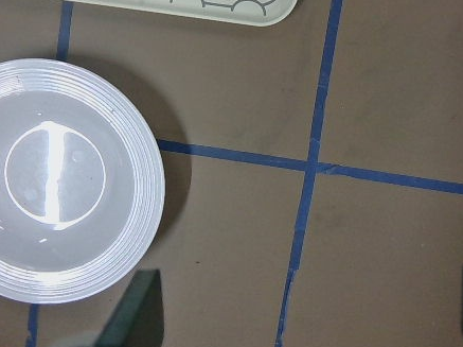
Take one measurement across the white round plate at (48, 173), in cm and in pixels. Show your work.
Physical size ≈ 22.4 cm
Opposite edges: (47, 61), (47, 302)
Size in pixels = 302 - 61 = 241 px
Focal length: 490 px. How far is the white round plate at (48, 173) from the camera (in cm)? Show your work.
Distance from the camera = focal length × physical size / size in pixels = 490 × 22.4 / 241 = 45.5 cm
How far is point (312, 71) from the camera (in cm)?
45.5
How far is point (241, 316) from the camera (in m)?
0.482
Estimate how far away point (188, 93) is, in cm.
45.7
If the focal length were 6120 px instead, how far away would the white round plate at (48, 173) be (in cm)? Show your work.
Distance from the camera = focal length × physical size / size in pixels = 6120 × 22.4 / 241 = 568.8 cm
